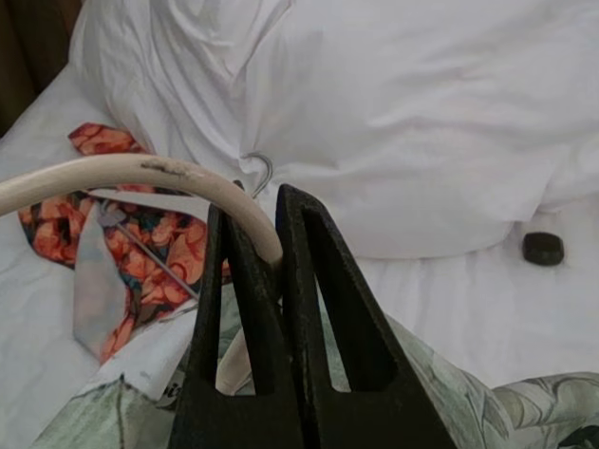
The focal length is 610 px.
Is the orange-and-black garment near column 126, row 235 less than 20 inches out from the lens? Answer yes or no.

No

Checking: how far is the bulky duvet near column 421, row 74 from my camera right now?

Maybe 84.9 centimetres.

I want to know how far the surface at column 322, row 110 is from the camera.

Close to 87.0 centimetres.

